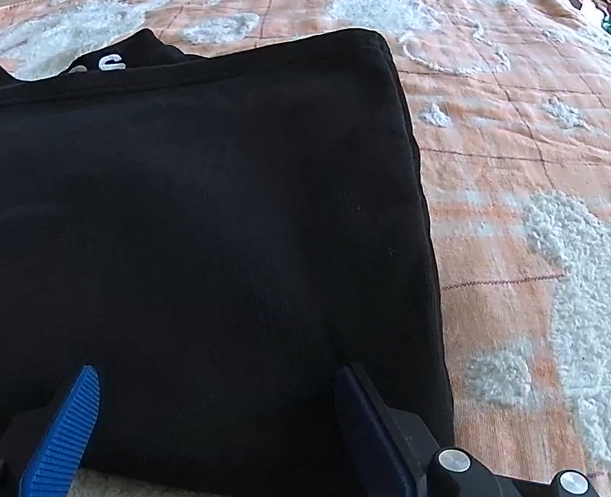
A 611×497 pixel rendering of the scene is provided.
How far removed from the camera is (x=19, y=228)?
146 mm

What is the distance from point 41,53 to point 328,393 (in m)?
0.375

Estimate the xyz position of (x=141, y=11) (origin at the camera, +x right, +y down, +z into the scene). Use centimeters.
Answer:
(-14.8, -23.3, 36.7)

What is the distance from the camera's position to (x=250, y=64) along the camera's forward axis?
0.726 feet

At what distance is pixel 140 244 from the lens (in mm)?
141

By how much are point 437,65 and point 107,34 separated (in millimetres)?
273

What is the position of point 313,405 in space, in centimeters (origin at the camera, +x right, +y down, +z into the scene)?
(0.3, 4.1, 11.3)

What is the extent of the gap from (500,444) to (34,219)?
181 mm

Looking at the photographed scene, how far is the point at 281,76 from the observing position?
0.212 m

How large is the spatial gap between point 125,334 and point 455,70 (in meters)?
0.249

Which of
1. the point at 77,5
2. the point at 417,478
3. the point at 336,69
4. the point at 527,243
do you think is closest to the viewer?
the point at 417,478

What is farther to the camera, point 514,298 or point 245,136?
point 245,136

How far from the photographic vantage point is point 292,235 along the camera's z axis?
0.146 m

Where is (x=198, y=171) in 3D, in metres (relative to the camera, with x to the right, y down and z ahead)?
(-0.040, -0.029, 0.164)

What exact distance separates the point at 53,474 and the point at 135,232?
0.091m

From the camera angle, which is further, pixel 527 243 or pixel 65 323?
pixel 527 243

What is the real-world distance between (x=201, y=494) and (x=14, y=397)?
0.211 feet

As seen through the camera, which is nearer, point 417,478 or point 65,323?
point 417,478

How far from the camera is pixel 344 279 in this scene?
0.443 ft

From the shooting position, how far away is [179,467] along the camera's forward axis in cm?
10.4

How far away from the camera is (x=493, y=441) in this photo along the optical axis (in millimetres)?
115

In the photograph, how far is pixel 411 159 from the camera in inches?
6.44

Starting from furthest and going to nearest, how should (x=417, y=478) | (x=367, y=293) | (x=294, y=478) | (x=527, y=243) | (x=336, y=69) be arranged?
1. (x=336, y=69)
2. (x=527, y=243)
3. (x=367, y=293)
4. (x=294, y=478)
5. (x=417, y=478)
